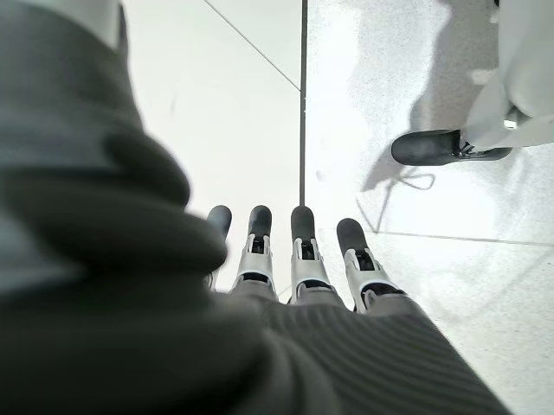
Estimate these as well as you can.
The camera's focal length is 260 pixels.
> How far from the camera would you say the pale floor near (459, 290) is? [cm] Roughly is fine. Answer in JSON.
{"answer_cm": 48}
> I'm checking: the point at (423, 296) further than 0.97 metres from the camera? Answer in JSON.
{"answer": false}
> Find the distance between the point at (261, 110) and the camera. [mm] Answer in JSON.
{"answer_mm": 406}
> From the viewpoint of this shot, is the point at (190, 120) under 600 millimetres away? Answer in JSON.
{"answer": true}
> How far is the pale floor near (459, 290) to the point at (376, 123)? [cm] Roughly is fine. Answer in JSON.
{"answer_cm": 36}
